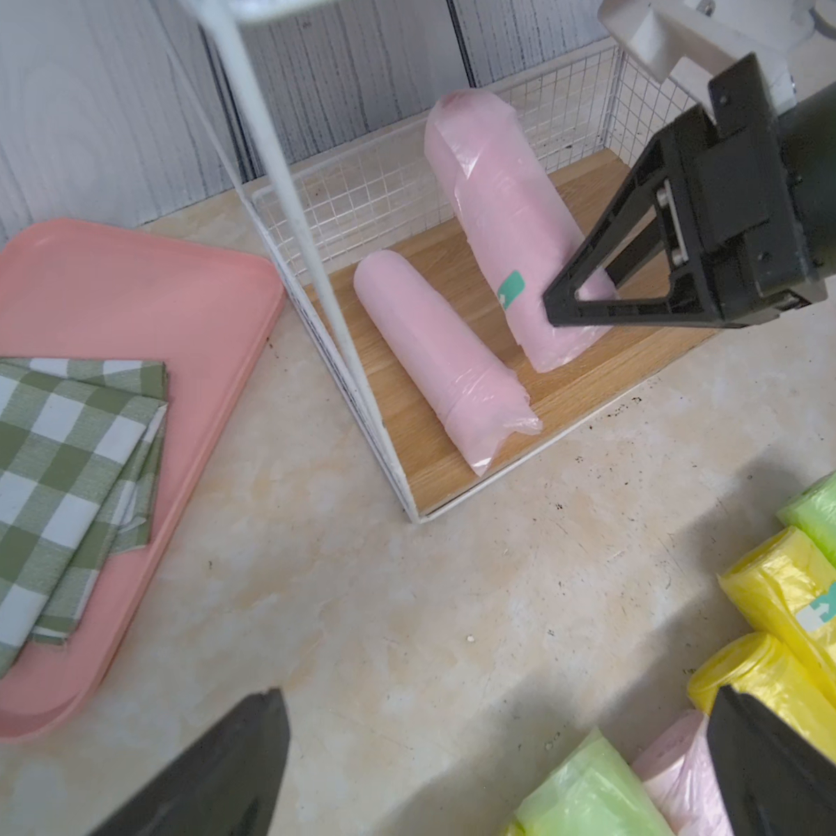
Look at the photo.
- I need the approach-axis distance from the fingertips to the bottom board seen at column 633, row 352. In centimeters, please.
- roughly 24.9 centimeters
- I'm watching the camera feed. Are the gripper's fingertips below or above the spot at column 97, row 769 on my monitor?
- above
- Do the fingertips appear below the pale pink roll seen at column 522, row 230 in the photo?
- yes
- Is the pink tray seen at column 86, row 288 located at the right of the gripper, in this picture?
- no
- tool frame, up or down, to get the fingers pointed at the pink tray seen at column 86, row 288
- up
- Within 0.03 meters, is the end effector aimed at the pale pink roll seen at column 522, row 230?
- no
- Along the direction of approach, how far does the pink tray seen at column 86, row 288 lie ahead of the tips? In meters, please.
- roughly 0.289 meters
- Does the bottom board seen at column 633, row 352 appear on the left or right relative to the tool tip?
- right
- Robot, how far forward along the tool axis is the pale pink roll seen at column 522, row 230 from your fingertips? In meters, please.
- roughly 0.167 meters
